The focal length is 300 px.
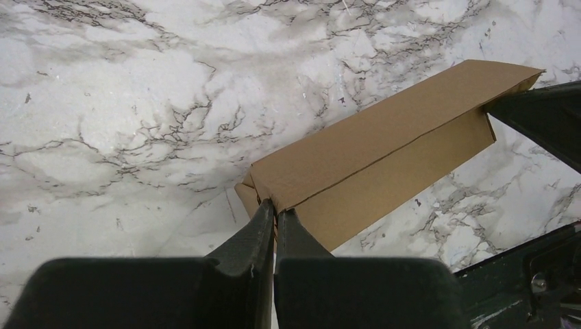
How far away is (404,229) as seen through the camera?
1.017 feet

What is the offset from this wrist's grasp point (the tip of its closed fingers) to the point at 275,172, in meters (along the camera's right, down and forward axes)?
(-0.002, -0.016, 0.007)

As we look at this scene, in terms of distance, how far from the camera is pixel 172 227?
233mm

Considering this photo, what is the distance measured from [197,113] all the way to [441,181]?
10.29 inches

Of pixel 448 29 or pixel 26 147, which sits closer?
pixel 26 147

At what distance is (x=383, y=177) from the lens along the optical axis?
19.6 centimetres

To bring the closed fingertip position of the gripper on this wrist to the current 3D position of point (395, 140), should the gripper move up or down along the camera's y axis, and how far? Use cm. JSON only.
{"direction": "up", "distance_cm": 3.3}

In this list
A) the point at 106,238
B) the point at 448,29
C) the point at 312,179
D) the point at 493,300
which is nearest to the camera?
the point at 312,179

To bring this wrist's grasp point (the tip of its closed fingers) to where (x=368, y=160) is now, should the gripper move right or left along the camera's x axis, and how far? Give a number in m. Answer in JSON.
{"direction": "right", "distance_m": 0.045}

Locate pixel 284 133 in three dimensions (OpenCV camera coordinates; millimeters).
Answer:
(-8, -30, 261)

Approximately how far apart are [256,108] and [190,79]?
57mm

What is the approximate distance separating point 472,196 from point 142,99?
0.353m

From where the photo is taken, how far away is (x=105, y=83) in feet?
0.701

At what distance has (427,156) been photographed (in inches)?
8.13

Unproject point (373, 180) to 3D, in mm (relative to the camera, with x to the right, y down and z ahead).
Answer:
(53, 8, 194)

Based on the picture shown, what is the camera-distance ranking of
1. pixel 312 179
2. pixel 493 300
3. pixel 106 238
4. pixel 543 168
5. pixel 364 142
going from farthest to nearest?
pixel 543 168, pixel 493 300, pixel 106 238, pixel 364 142, pixel 312 179

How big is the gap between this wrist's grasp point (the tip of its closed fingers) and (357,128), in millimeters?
69

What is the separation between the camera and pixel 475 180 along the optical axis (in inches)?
13.45

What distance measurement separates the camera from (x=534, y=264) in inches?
14.64

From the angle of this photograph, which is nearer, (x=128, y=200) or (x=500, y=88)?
(x=500, y=88)

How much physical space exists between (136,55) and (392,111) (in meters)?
0.189

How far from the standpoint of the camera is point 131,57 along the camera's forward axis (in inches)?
8.61

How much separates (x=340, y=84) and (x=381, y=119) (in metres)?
0.110

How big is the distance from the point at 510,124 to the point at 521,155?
0.744 ft

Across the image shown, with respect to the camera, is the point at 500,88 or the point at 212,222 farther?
the point at 212,222

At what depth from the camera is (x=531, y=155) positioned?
373mm

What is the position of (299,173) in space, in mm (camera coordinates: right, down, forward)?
(3, 3, 151)
